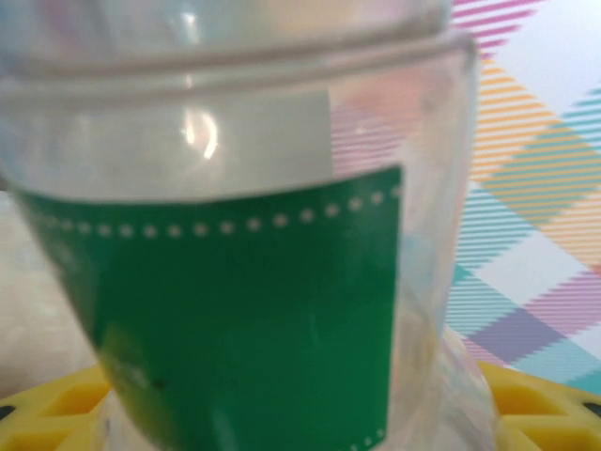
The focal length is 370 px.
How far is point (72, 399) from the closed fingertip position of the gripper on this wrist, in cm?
5.0

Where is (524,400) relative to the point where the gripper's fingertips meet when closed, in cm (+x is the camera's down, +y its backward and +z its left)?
(-0.1, 2.2, -4.4)

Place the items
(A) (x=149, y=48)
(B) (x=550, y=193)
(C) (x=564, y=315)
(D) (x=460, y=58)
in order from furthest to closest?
1. (C) (x=564, y=315)
2. (B) (x=550, y=193)
3. (D) (x=460, y=58)
4. (A) (x=149, y=48)

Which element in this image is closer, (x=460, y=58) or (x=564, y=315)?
(x=460, y=58)

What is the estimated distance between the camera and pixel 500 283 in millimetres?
445

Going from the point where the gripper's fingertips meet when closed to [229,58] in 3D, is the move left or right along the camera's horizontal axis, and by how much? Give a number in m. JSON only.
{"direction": "left", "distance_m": 0.053}

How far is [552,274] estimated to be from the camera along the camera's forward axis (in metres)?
0.426

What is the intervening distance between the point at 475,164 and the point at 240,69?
0.240 m

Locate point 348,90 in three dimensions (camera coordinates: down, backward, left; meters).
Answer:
(-0.117, -0.317, -0.046)

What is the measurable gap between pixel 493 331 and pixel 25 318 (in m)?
0.532

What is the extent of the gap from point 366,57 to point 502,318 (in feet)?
1.233

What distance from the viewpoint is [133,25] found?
0.919 feet

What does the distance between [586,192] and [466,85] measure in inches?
6.63

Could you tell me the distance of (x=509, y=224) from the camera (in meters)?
0.394

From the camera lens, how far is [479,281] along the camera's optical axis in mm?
448

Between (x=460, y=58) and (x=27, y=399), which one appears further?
(x=460, y=58)

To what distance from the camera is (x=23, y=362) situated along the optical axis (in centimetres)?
33.9

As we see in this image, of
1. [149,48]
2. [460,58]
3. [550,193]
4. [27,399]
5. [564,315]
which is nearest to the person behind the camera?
[27,399]

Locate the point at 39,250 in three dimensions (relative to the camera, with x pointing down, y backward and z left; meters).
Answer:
(0.016, -0.250, 0.175)

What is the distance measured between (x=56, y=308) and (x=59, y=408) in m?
0.268

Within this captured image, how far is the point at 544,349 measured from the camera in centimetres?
50.3

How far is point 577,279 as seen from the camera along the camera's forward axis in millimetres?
424

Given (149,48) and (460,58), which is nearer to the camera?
(149,48)

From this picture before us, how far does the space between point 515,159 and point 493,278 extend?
0.523 feet

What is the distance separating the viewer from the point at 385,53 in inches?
12.49

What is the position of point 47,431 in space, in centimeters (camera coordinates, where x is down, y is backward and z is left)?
(3.5, -6.1, 4.2)

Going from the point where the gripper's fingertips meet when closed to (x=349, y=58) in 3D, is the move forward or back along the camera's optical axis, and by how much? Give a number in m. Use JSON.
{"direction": "forward", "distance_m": 0.223}
